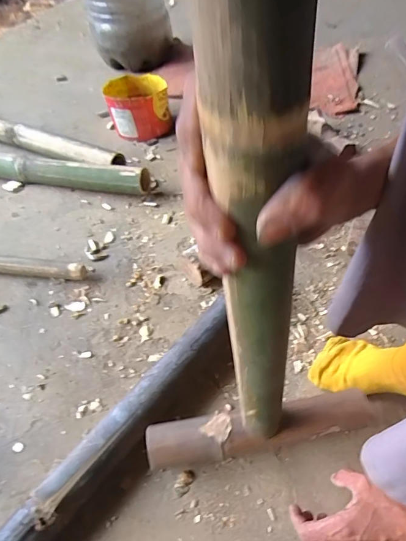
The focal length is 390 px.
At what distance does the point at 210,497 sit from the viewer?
462mm

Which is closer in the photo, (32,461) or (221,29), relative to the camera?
(221,29)

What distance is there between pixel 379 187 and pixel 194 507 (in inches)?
16.71

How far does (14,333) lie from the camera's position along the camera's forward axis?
65.8 centimetres

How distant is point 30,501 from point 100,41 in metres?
1.190

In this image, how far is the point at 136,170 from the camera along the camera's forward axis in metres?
0.822

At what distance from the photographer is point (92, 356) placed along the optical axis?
61.8 cm

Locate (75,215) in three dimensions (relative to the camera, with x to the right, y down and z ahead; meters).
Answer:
(-0.247, -0.100, 0.849)

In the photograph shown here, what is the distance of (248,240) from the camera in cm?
20.8

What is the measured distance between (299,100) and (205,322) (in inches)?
17.00

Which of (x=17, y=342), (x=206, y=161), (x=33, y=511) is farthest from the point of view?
(x=17, y=342)

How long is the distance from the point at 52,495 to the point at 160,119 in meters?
0.825

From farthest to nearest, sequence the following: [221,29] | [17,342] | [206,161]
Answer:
[17,342], [206,161], [221,29]

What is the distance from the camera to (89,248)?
773mm

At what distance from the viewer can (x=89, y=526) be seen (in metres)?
0.451

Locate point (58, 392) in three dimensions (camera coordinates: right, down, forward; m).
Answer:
(-0.203, 0.184, 0.580)

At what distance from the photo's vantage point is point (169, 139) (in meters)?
0.998

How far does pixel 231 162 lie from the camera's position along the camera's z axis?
7.01 inches

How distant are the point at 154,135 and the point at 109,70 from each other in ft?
1.319

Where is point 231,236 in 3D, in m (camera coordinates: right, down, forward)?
(0.017, -0.015, 0.205)

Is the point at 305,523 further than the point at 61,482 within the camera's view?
No

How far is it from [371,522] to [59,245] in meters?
0.684
